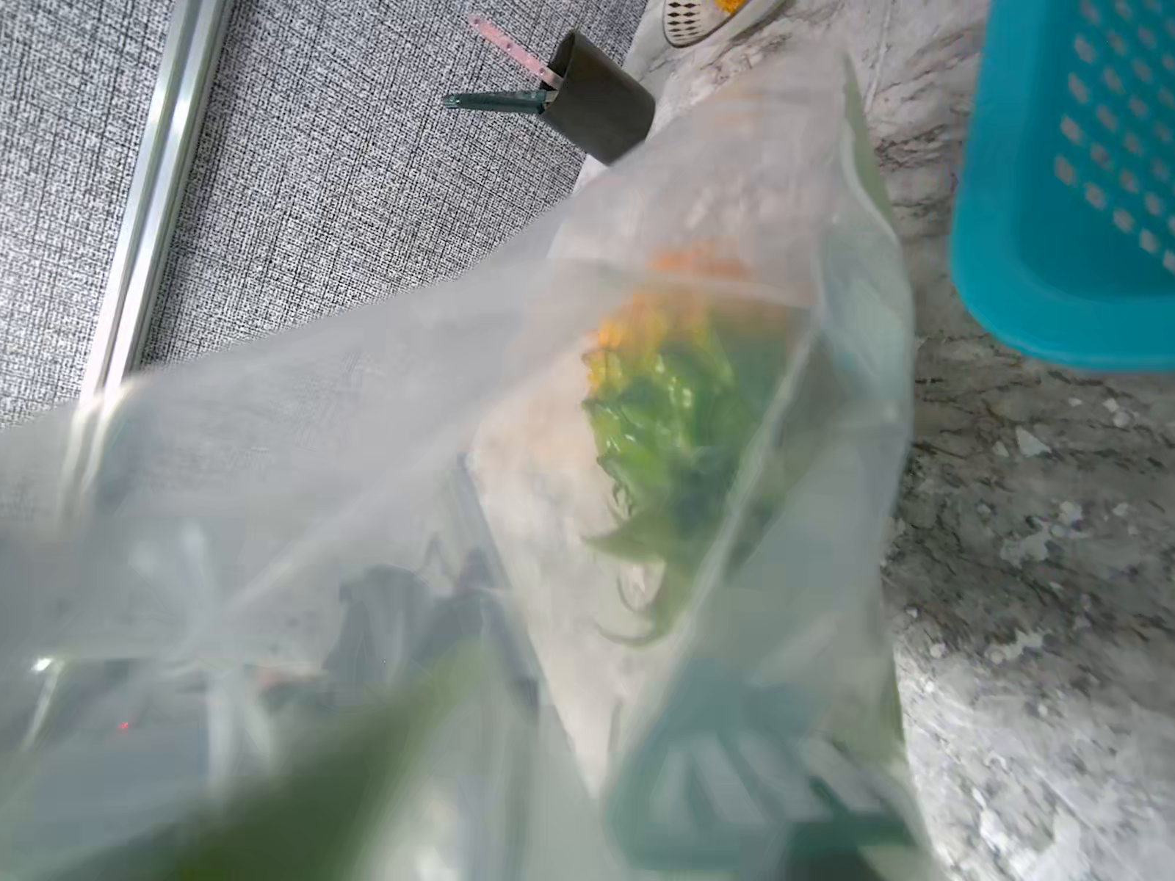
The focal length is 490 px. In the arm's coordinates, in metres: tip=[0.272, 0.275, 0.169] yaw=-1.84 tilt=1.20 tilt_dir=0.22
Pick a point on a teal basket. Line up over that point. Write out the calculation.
Teal basket: at (1151, 225)
Where the gripper would land: (963, 714)
Error right in the picture: about 0.101 m
Error up in the picture: about 0.110 m
Picture right, in the arm's axes = (cos(yaw), sin(yaw)) = (cos(-1.84), sin(-1.84)) = (-0.266, -0.964)
Picture up, in the arm's axes = (-sin(yaw), cos(yaw)) = (0.964, -0.266)
Move = error right * picture right + error up * picture up = 0.101 * (-0.266, -0.964) + 0.110 * (0.964, -0.266) = (0.079, -0.127) m
New position = tip + move = (0.272, 0.275) + (0.079, -0.127) = (0.351, 0.148) m
Distance to move = sqrt(0.079^2 + (-0.127)^2) = 0.150 m
Lined up already (within 0.02 m)? 0.150 >= 0.02, so no
